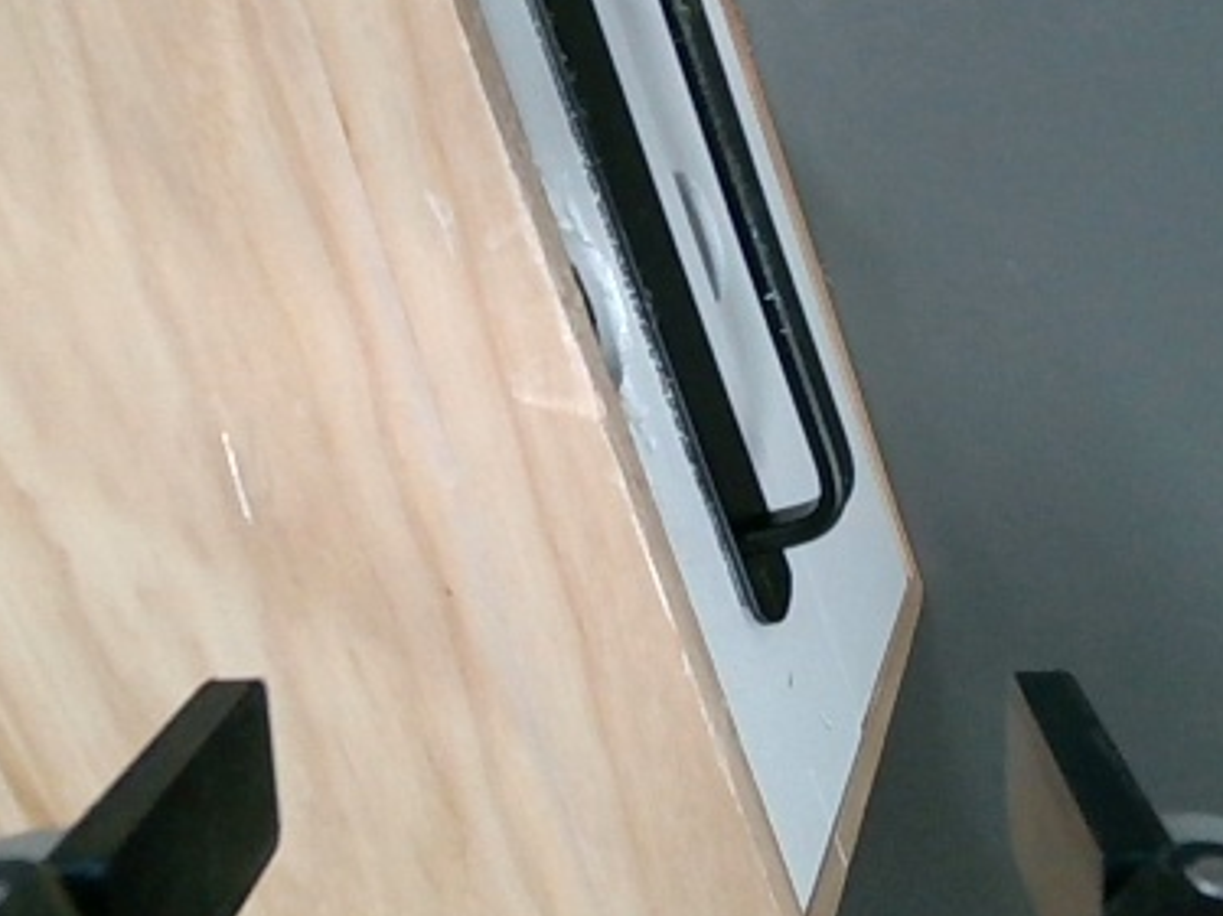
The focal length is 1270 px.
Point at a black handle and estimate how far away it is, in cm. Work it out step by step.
Pixel: (761, 529)
Opposite edges: (623, 243), (765, 195)
Span in pixels = sqrt((765 - 623)**2 + (243 - 195)**2) = 150 px
Real span ~ 3.7 cm
Depth = focal length * real span / span in pixels = 1270 * 3.7 / 150 = 31.3 cm
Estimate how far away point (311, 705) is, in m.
0.318
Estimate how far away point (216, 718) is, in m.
0.137
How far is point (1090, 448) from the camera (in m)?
0.463
